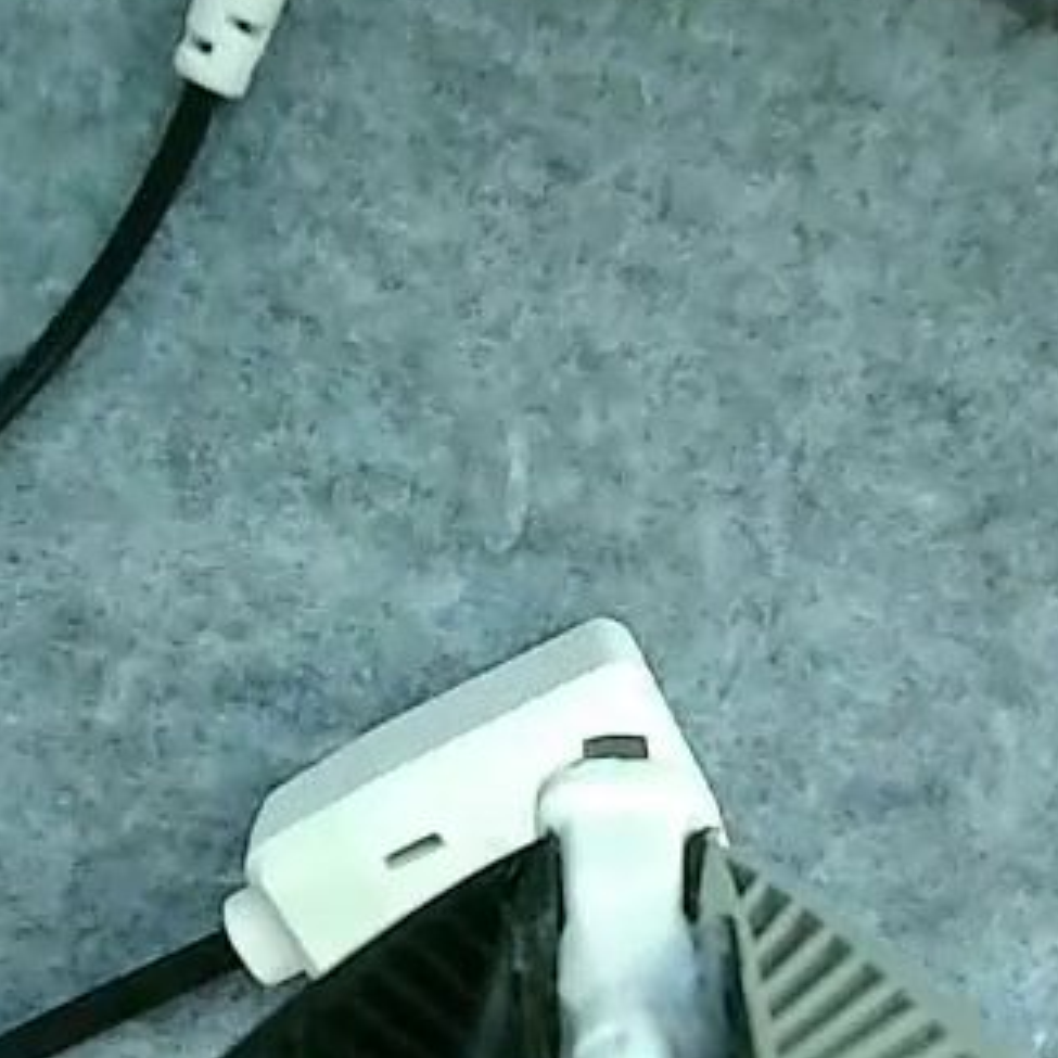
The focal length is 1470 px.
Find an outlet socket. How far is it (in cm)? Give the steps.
Pixel: (441, 812)
Edge pixels: (247, 874), (671, 716)
Size in the image = √((671 - 247)² + (874 - 716)²) = 452 px
Physical size ≈ 4.9 cm
Distance from the camera = focal length · physical size / size in the image = 1470 · 4.9 / 452 = 15.9 cm
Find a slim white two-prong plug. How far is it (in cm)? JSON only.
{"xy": [610, 1007], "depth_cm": 12.3}
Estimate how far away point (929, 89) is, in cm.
16.8
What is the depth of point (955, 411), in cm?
17.8
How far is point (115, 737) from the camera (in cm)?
16.9
